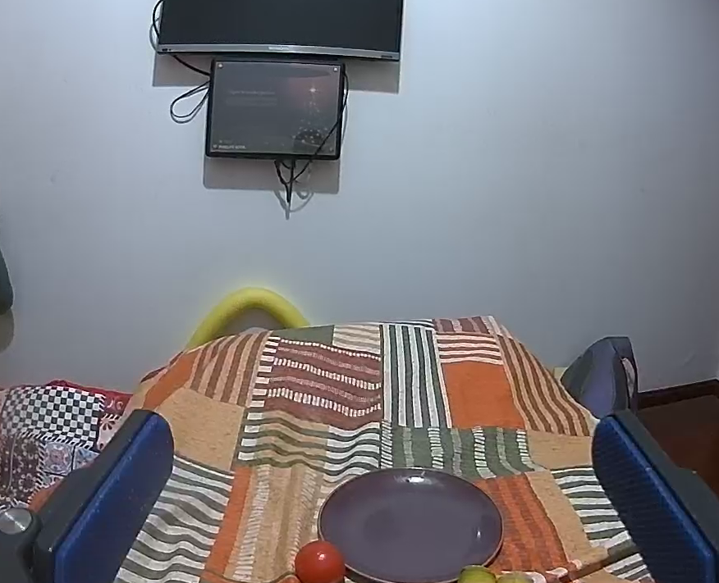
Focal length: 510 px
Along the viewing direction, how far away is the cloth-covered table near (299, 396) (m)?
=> It's roughly 0.72 metres from the lens.
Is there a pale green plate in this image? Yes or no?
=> No.
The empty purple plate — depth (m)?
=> Around 0.50 metres.
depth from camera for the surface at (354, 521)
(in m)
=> Its depth is about 0.50 metres.
